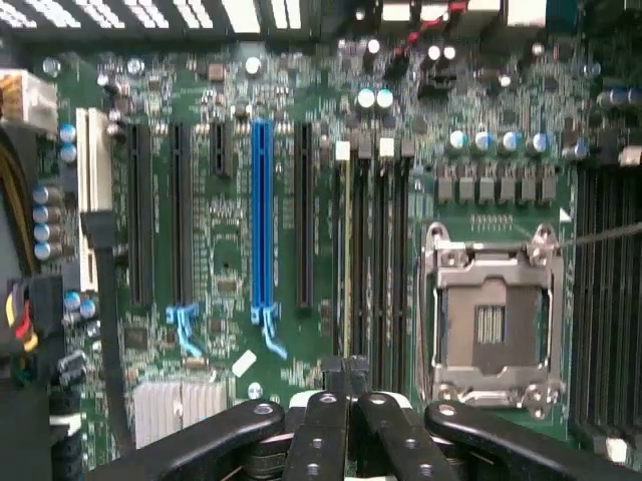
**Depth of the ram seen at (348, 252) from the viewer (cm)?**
19.8 cm

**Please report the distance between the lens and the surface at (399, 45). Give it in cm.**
19.3 cm

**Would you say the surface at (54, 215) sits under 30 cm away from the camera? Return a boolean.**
true

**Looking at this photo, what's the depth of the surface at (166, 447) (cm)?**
8.2 cm

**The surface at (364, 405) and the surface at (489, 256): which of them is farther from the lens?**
the surface at (489, 256)

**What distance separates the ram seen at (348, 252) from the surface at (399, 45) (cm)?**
10.5 cm

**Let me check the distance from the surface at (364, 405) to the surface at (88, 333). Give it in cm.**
16.1 cm

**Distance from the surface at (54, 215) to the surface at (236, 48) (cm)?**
12.4 cm

